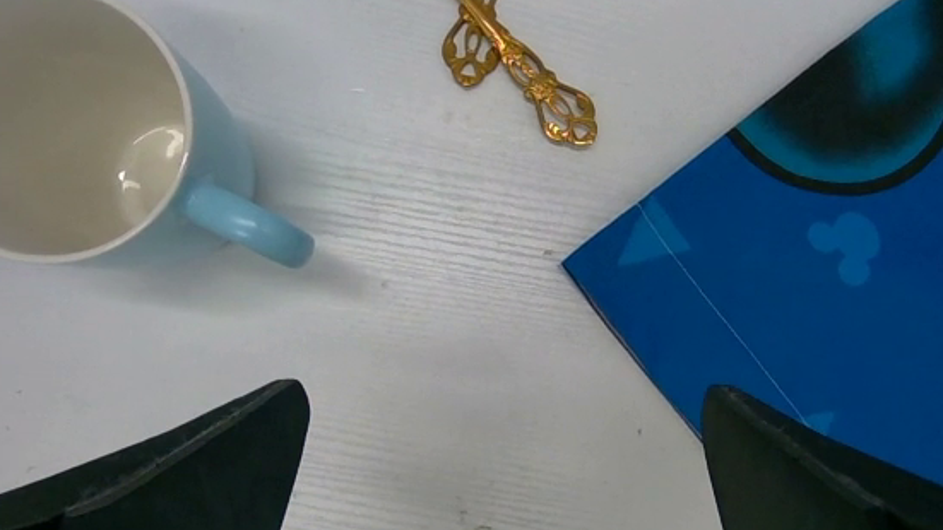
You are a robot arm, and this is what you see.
Query: How far does the TCP still need to travel forward to reach the level of the light blue mug at <91, 123>? No need to be exact. Spell it out.
Result: thirteen centimetres
Query: Is the light blue mug at <91, 123> on the gripper's right or left side?
Result: left
